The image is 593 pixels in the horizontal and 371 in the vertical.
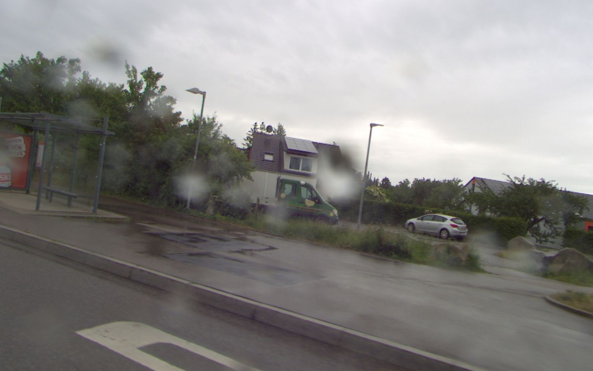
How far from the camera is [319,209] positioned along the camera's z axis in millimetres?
21196

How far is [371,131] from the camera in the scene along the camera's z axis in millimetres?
18989

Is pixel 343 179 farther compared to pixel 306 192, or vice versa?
pixel 343 179

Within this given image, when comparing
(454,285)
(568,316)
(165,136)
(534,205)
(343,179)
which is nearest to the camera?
(568,316)

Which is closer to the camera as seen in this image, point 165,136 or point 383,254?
point 383,254

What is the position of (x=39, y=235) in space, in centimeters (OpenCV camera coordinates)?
(-448, 84, 724)

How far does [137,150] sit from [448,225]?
62.0 feet

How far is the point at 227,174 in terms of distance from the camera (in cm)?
2128

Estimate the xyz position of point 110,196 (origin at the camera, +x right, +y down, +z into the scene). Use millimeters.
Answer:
(-8517, 510, 19110)

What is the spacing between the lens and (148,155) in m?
17.6

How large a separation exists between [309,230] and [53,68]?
2768cm

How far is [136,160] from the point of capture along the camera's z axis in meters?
18.6

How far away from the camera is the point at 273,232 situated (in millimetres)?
13092

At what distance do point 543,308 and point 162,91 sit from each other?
18654 millimetres

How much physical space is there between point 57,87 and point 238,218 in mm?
25647

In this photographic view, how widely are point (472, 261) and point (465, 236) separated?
670 inches

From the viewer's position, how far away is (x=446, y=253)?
1104 cm

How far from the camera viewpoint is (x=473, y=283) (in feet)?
26.4

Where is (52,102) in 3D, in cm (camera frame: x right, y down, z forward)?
(-1805, -592, 3104)

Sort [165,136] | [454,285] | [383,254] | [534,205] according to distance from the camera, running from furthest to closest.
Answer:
1. [534,205]
2. [165,136]
3. [383,254]
4. [454,285]

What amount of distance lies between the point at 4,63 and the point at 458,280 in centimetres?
3473

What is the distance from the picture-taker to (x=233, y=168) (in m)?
20.8

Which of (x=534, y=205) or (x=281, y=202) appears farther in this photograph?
(x=534, y=205)
